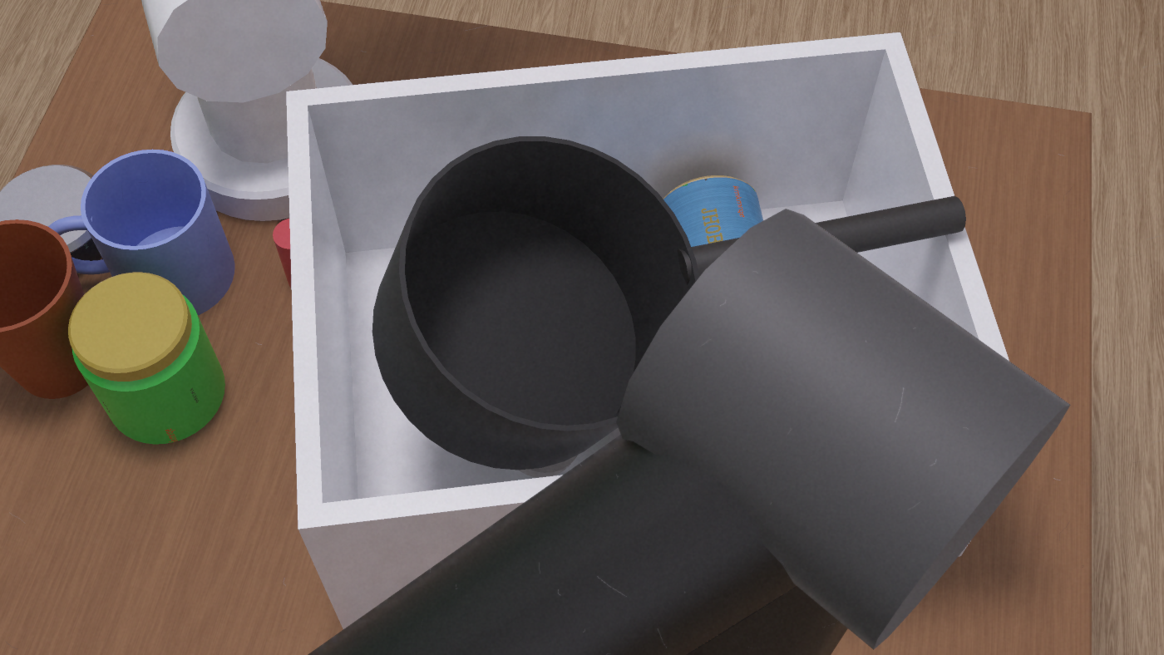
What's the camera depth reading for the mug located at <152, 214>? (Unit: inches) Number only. 39.5
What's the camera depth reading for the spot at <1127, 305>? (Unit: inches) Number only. 67.1
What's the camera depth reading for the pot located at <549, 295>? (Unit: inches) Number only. 33.0
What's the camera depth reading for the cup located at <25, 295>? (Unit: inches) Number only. 37.2
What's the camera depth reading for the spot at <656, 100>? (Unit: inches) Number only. 35.8
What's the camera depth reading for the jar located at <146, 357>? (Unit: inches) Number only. 33.6
